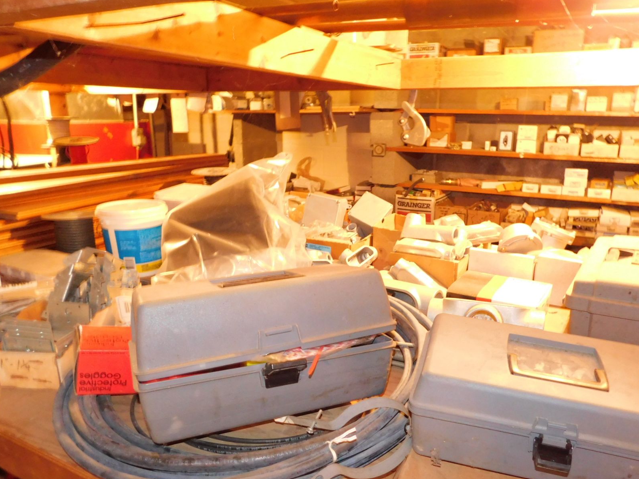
Camera distance of the gray plastic toolbox at (x=560, y=411)? Answer in a sentence.
Answer: Relative to the camera, the gray plastic toolbox at (x=560, y=411) sits at a depth of 63.7 cm.
What's the camera depth reading for the coiled black hose at (x=232, y=454)? Answer in a sentence.
Answer: The depth of the coiled black hose at (x=232, y=454) is 72.0 cm.
How far does the camera sit from the plastic bag of hardware at (x=234, y=228)? Answer in a sentence.
Answer: The range from the camera to the plastic bag of hardware at (x=234, y=228) is 118.8 cm.
From this vantage point, how far off is the spot at (x=259, y=52)? Answer in a sentence.
Answer: In camera coordinates, the spot at (x=259, y=52) has a depth of 95.3 cm.
Now determine: the spot at (x=200, y=206) or the spot at (x=134, y=473), which is farther from the camera? Answer in a sentence.
Answer: Seen from the camera, of the spot at (x=200, y=206) and the spot at (x=134, y=473) the further one is the spot at (x=200, y=206).
